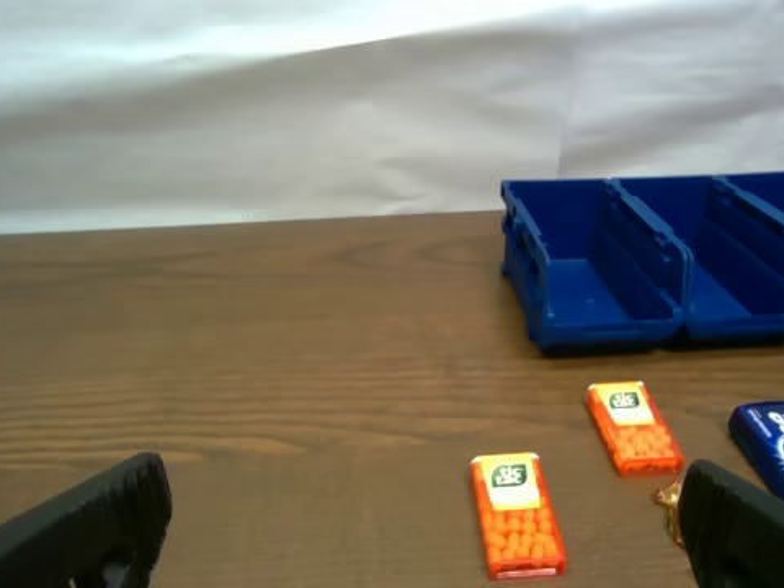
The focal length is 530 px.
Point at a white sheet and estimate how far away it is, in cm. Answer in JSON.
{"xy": [139, 113], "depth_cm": 54.6}
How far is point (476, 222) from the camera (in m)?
0.600
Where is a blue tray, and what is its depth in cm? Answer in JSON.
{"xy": [745, 255], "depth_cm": 43.2}
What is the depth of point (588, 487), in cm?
29.3
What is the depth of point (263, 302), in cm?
46.7
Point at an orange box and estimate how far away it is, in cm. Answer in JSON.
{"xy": [525, 546], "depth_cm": 25.7}
